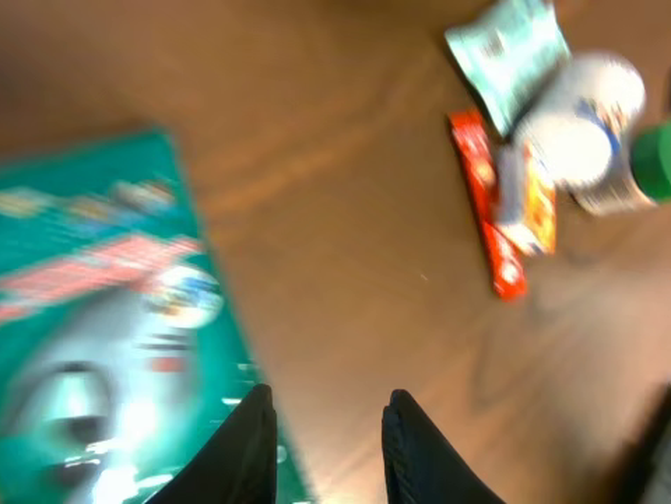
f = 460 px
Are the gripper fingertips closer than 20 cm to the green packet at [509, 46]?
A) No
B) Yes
A)
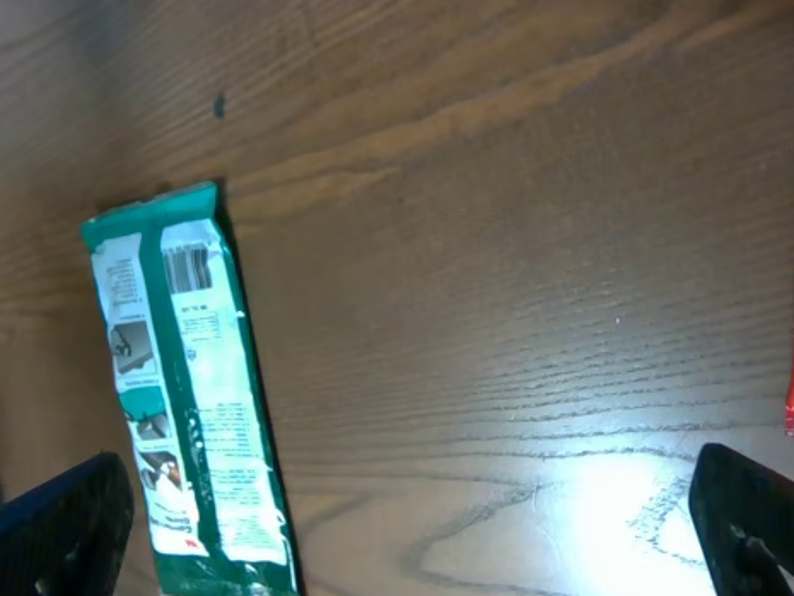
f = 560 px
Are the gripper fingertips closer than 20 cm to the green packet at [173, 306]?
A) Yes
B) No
B)
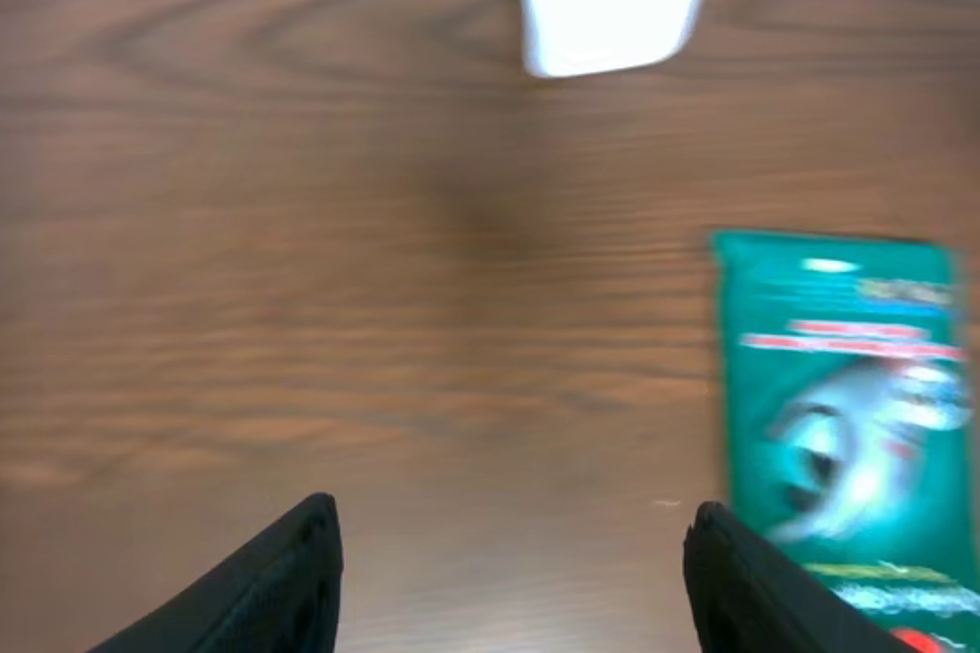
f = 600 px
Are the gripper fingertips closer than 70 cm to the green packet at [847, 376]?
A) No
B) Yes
B)
